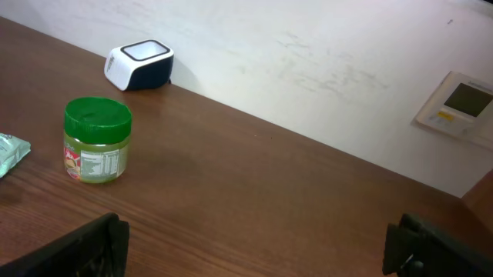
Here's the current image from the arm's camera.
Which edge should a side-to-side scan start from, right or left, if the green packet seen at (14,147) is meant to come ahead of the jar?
left

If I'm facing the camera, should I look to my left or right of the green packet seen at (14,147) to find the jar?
left

